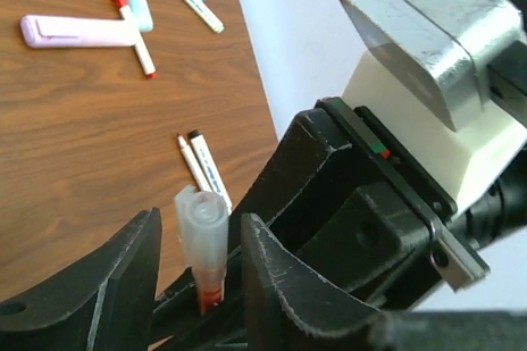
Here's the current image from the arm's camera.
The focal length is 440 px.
do the fingertips overshoot the pink pen at column 43, row 31 when the gripper goes 0.09m forward? Answer yes or no. -> No
As pictured, is the pink pen at column 43, row 31 to the left or the right of the gripper fingers? -> Left
